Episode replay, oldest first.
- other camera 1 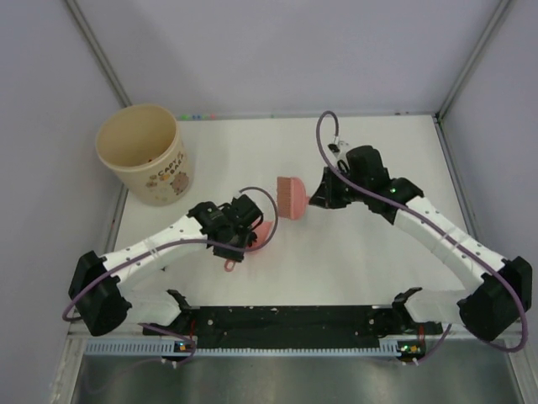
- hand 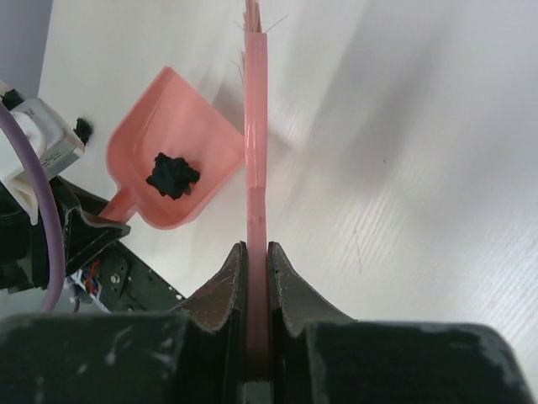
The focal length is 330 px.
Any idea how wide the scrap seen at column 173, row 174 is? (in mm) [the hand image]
43
